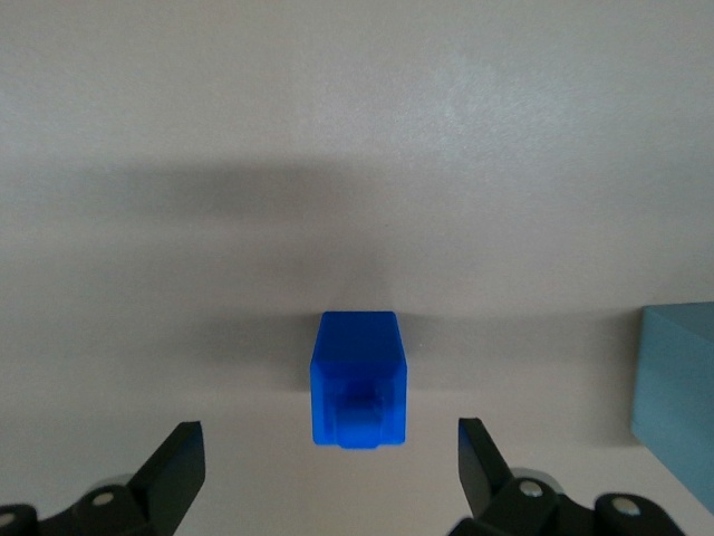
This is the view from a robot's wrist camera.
Range to the spot at pixel 282,188?
Close to 249 mm.

how far apart the spot at pixel 356,48 and the spot at pixel 377,254
It comes to 114 mm.

Checking: how far is the spot at pixel 98,103 from my camera right now?
I'd say 238 mm.

